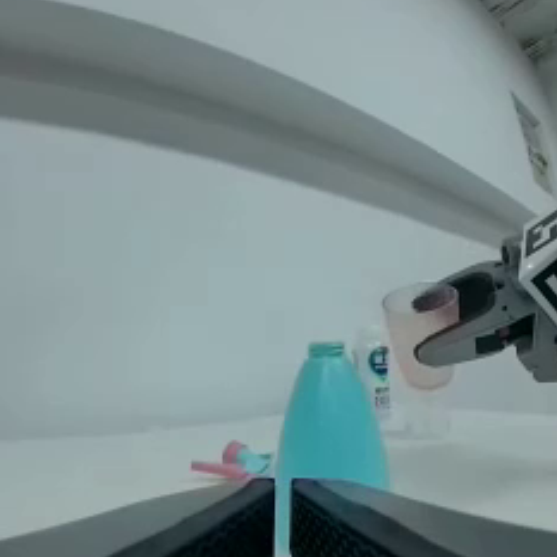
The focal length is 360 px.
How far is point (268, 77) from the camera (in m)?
0.722
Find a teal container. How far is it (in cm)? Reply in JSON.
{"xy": [328, 441], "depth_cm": 21.5}
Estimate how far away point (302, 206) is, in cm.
90.5
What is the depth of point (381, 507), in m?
0.088
